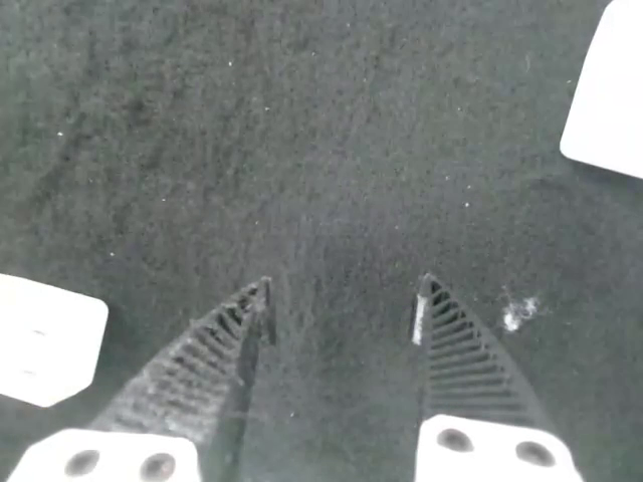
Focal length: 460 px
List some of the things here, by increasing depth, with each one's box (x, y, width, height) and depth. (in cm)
- white plastic object: [7, 429, 194, 53], 7.3 cm
- white plastic object: [415, 415, 168, 67], 7.5 cm
- white plastic object: [560, 0, 83, 178], 13.7 cm
- white plastic object: [0, 274, 109, 133], 14.5 cm

